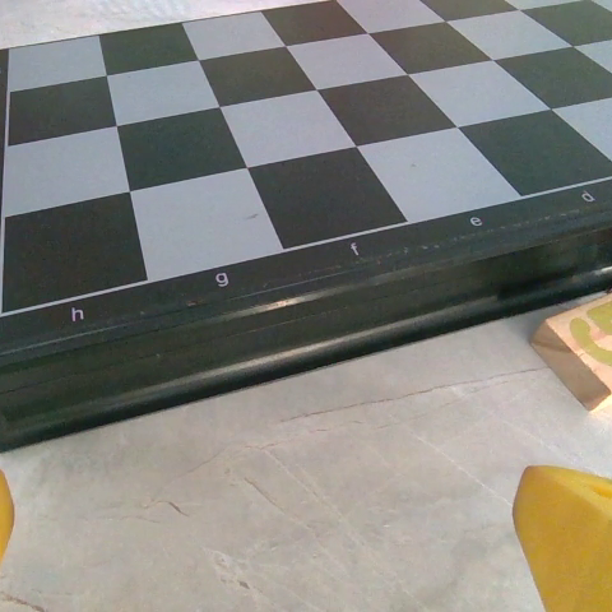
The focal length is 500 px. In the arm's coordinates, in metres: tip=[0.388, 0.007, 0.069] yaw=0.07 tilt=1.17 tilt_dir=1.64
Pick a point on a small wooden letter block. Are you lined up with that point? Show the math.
Small wooden letter block: pixel (603, 347)
Spot straight below the gripper: (260, 567)
Error right in the image ≈ 0.107 m
Error up in the image ≈ 0.057 m
Image right, in the arm's axes = (cos(yaw), sin(yaw)) = (cos(0.07), sin(0.07)) = (0.998, 0.070)
Image up, in the arm's axes = (-sin(yaw), cos(yaw)) = (-0.070, 0.998)
Move = error right × image right + error up × image up = 0.107 × (0.998, 0.070) + 0.057 × (-0.070, 0.998) = (0.103, 0.064) m
New position = tip + move = (0.388, 0.007) + (0.103, 0.064) = (0.491, 0.071) m
Length of the move = √(0.103² + 0.064²) = 0.121 m
Lined up (within 0.02 m)? 0.121 ≥ 0.02, so no
